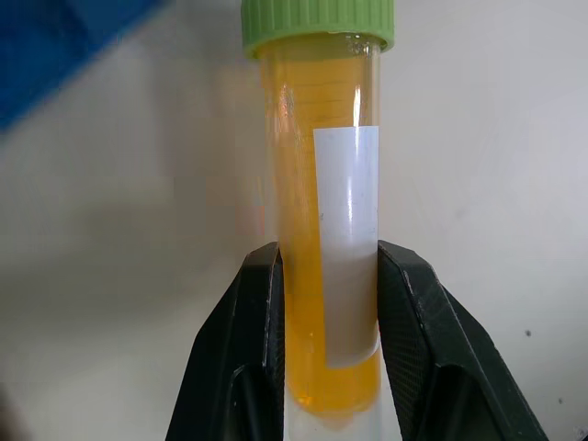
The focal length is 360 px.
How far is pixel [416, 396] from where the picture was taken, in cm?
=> 6.4cm
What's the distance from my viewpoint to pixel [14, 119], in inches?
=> 4.1in
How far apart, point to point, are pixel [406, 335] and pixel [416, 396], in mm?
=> 10mm
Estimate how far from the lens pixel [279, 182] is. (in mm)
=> 86mm
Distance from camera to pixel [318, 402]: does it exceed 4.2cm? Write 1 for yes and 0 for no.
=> 1
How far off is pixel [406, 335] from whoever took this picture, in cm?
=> 6.9cm
